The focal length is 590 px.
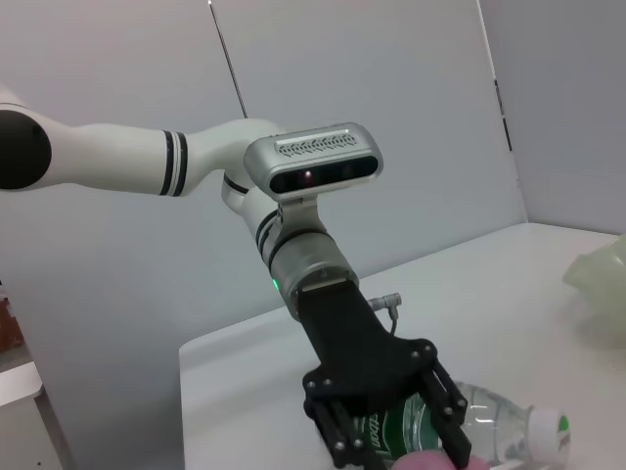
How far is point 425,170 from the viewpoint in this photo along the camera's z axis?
3.126ft

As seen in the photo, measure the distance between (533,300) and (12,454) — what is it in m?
1.277

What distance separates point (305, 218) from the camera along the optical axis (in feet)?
1.606

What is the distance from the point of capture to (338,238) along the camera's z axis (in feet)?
3.081

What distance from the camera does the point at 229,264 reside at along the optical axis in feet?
2.962

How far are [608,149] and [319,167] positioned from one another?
0.509 m

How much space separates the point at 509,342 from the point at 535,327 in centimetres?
3.7

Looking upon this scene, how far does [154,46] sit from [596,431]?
716 mm

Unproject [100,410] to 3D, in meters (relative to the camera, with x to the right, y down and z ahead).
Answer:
(-0.325, 0.259, 0.888)

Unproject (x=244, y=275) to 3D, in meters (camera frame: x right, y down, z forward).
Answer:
(-0.116, 0.061, 0.910)

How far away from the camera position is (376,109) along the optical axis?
3.016 feet

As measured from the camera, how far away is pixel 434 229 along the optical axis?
0.972 m

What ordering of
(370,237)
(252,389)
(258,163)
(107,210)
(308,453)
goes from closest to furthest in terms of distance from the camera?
1. (258,163)
2. (308,453)
3. (252,389)
4. (107,210)
5. (370,237)

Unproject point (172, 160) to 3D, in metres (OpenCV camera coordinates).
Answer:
(-0.134, -0.069, 0.541)

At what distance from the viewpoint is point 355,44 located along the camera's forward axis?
2.942 ft

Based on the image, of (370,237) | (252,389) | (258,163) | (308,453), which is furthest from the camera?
(370,237)

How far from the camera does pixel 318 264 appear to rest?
45.2 cm

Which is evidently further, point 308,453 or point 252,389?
point 252,389

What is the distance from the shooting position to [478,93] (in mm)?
952

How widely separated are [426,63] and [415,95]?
0.052 metres

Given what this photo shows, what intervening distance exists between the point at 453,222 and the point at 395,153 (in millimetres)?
153

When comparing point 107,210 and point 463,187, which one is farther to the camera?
point 463,187

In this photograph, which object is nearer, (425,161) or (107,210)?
(107,210)
